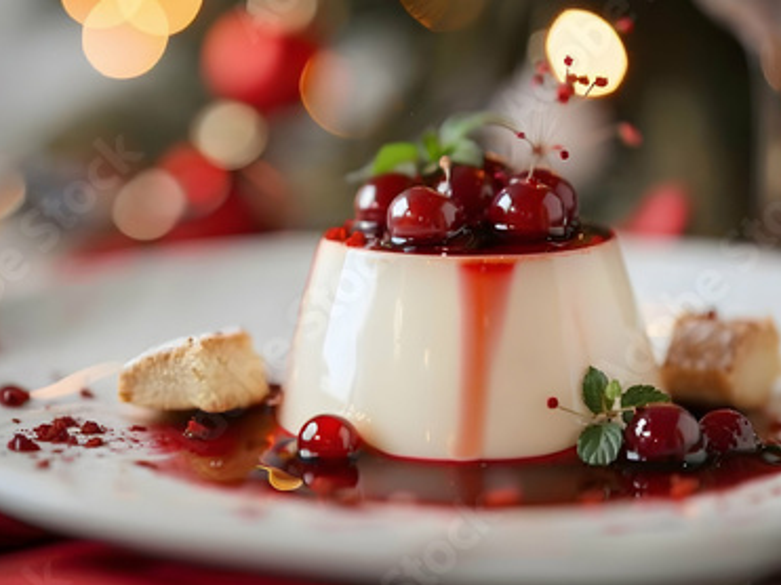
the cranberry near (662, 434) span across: 1.4 centimetres
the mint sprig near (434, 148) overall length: 3.6 centimetres
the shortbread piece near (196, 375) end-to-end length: 3.1 centimetres
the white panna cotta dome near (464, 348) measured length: 7.1 centimetres
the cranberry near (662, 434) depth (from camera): 31.9 centimetres
